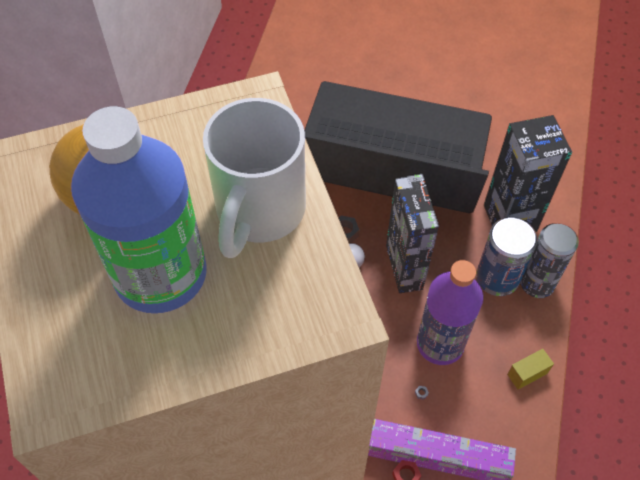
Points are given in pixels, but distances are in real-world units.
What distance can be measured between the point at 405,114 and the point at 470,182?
0.280m

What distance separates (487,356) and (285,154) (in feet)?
2.156

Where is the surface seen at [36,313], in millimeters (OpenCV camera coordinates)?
(-198, 51, 560)

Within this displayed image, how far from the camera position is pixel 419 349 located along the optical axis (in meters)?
1.151

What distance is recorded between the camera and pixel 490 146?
4.429 ft

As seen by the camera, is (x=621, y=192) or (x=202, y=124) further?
(x=621, y=192)

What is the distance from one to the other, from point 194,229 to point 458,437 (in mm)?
641

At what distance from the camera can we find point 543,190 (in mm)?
1156

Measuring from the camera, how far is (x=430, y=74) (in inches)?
56.47

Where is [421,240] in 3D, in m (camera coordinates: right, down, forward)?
(0.137, 0.001, 1.078)

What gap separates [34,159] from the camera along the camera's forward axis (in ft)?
2.067

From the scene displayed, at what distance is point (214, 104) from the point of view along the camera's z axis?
0.660 m

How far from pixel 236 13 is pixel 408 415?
195.6 cm

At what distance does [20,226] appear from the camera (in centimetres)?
59.8

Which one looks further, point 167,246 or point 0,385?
point 0,385

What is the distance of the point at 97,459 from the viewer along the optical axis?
0.558 metres

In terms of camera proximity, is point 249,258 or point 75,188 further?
point 249,258
